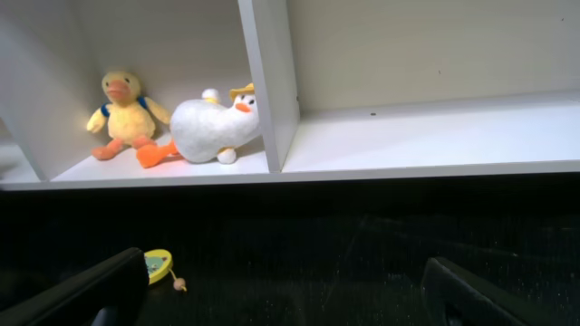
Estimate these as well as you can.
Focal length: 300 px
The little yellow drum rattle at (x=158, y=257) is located 11.7 inches from the end effector's fingertips.
